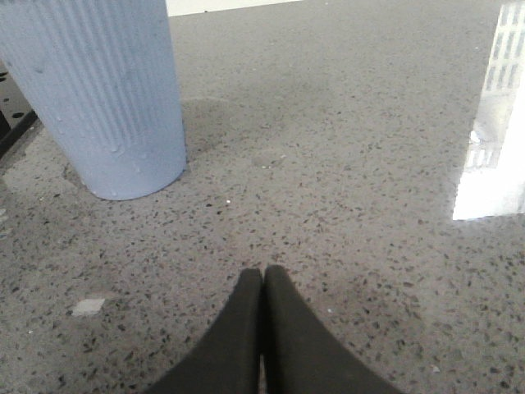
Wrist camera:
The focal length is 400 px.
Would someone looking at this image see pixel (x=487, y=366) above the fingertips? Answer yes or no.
No.

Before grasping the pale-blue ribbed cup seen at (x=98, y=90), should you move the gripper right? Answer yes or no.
No.

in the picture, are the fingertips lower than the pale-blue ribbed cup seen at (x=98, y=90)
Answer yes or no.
Yes.

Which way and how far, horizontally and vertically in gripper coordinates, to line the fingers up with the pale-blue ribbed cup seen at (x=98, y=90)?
Left 68 mm and up 50 mm.

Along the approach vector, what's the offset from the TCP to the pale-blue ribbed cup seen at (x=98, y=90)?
72 mm.

